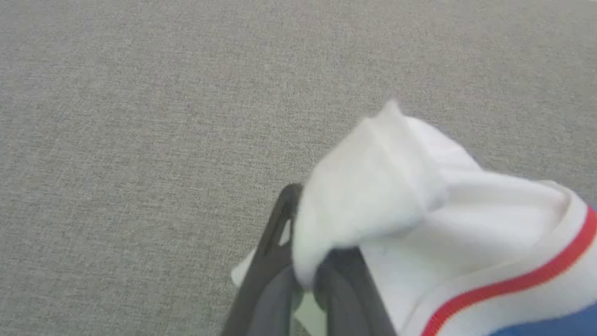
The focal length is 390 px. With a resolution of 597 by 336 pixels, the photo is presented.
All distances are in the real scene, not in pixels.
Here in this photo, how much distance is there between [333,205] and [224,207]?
9.8 centimetres

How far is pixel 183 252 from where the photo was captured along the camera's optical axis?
157 mm

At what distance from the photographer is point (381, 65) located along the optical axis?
24.5 cm

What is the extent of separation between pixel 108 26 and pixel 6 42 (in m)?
0.07

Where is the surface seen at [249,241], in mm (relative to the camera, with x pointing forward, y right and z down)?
(160, -21, 31)

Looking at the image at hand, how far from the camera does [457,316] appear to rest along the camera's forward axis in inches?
4.20

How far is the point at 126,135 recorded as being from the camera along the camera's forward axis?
0.634 feet

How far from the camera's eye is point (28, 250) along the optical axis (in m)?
0.15

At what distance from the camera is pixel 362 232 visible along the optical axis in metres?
0.08

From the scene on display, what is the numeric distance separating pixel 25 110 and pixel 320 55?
174 millimetres

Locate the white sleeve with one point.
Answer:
(373, 182)

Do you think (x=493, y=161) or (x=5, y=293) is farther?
(x=493, y=161)

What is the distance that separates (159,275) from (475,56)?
24.0 cm

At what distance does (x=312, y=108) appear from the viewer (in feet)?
0.70

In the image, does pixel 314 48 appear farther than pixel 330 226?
Yes

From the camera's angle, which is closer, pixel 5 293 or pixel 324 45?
pixel 5 293

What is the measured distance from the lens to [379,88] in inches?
8.99

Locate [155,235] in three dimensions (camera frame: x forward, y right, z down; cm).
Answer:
(16.0, -6.0, 2.9)
